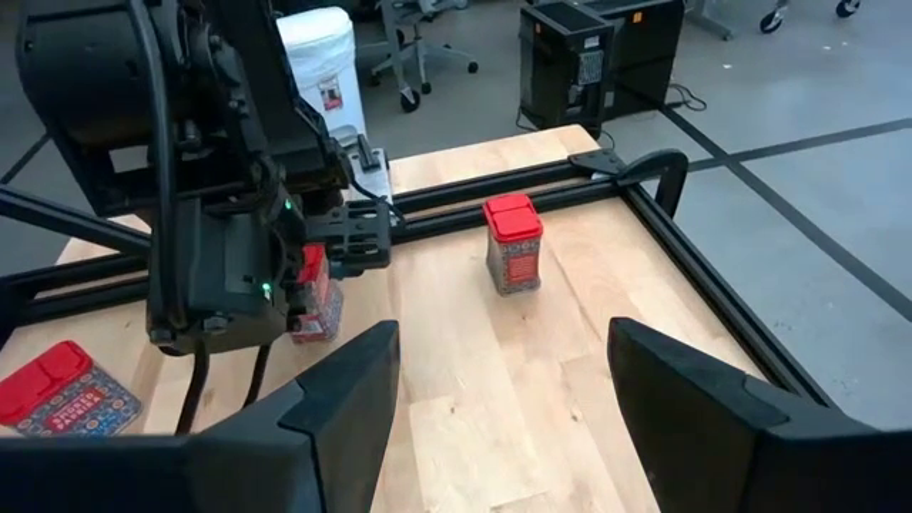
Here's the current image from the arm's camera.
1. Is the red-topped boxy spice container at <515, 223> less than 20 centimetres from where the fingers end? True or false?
False
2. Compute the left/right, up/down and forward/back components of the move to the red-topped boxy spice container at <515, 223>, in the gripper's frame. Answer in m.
Right: 0.04 metres, down: 0.07 metres and forward: 0.32 metres
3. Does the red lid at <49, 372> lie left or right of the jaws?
Left
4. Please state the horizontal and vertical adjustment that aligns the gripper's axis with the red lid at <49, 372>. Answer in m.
Left: 0.33 metres and down: 0.16 metres
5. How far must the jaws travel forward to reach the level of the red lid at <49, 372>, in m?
Roughly 0.21 metres
